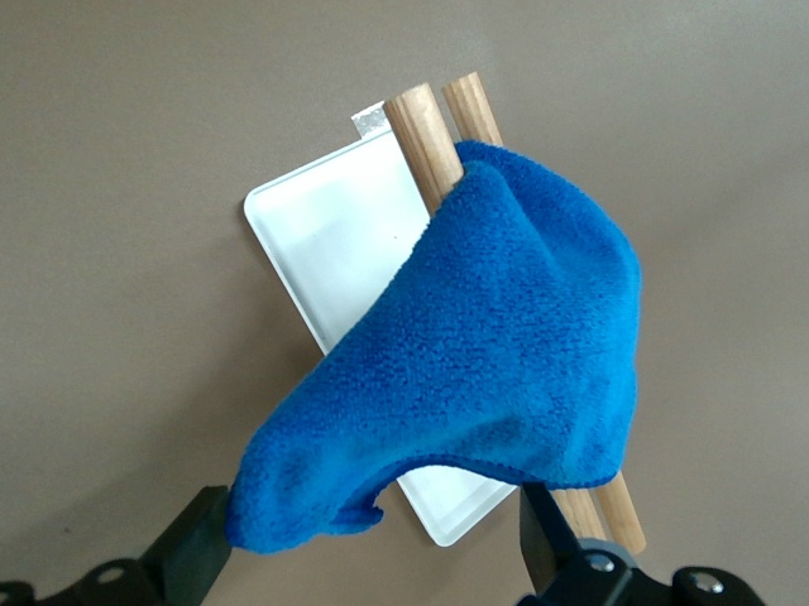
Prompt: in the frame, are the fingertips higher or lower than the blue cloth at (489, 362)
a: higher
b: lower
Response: b: lower

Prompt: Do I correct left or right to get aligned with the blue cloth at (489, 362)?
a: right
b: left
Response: a: right

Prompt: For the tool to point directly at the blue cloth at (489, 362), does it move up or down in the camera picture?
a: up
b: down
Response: a: up

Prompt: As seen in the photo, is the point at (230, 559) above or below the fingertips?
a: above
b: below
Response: b: below

